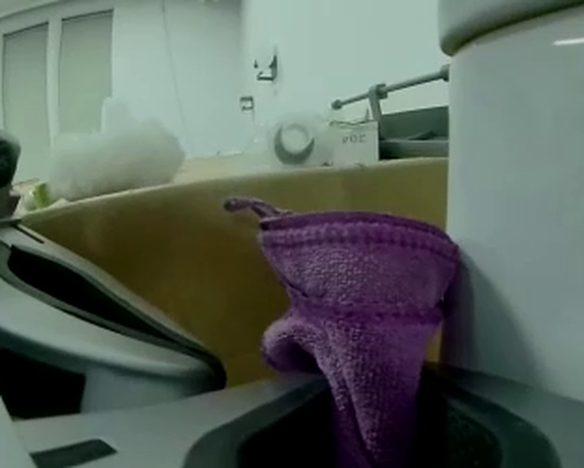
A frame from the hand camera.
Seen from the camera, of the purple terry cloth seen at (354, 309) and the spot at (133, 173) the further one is the spot at (133, 173).
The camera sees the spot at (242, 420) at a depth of 2.7 inches.
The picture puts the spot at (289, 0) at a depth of 39.8 inches.
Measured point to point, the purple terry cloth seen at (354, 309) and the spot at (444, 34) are 3.5 inches apart.
